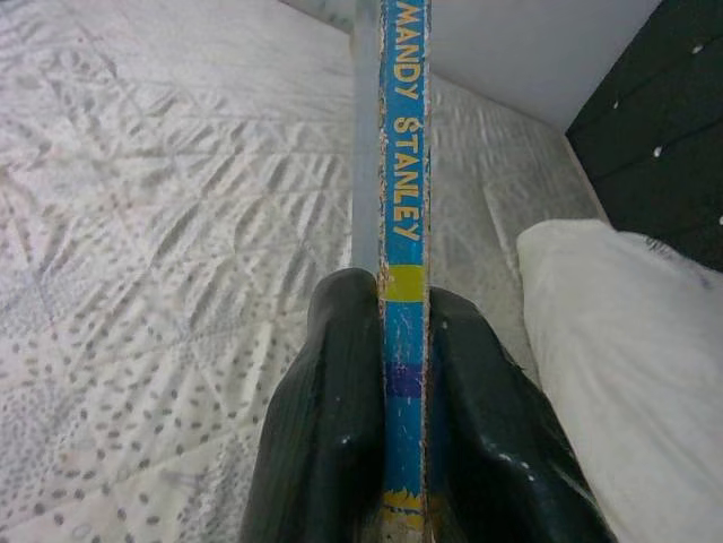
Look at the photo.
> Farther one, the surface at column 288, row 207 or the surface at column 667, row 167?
surface at column 667, row 167
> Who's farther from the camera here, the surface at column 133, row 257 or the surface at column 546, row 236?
surface at column 546, row 236
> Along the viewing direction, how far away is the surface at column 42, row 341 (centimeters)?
38.6
